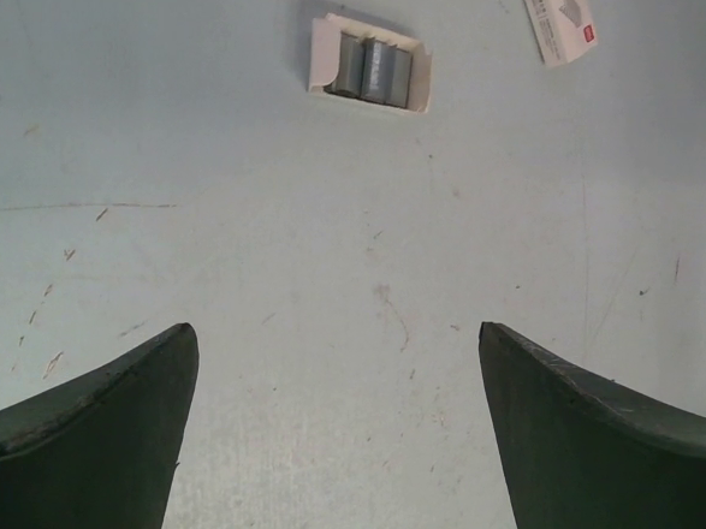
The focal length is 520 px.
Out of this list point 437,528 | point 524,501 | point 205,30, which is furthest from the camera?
point 437,528

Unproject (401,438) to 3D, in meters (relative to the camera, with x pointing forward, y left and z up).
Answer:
(0.288, -0.027, -0.097)

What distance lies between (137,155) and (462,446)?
0.795 ft

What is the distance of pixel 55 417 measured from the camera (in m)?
0.081

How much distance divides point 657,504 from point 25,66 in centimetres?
21.8

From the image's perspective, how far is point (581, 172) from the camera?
340 millimetres

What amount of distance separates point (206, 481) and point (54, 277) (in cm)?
11.2

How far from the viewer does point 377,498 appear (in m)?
0.284

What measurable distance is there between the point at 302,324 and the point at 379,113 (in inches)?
4.35

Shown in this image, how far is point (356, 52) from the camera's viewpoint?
0.240m

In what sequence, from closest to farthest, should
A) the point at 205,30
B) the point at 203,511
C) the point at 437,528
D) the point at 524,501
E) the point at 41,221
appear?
the point at 524,501
the point at 41,221
the point at 205,30
the point at 203,511
the point at 437,528

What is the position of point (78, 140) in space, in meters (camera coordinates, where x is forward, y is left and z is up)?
(0.192, 0.103, 0.047)

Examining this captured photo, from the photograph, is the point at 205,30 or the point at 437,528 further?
the point at 437,528

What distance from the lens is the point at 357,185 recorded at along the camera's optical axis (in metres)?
0.256

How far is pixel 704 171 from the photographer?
1.369 feet

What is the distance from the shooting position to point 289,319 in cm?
24.4

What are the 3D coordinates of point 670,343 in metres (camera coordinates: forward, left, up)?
(0.422, -0.258, -0.064)

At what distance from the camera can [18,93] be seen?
0.594ft

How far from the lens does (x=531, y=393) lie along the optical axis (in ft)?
0.359

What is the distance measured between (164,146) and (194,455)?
13.5 cm

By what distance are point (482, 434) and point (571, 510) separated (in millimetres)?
243

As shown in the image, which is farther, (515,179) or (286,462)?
(515,179)

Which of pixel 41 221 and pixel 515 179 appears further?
pixel 515 179
